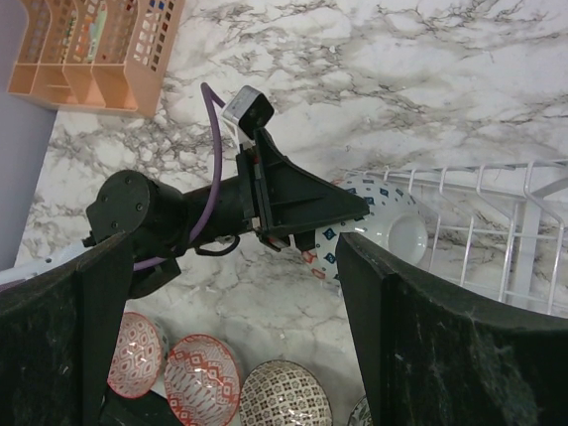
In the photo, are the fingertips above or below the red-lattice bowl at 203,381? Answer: above
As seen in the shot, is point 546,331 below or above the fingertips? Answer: below
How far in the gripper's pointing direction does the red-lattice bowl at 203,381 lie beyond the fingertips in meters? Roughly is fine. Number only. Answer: 0.04
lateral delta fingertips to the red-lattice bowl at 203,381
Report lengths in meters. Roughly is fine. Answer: left by 0.05
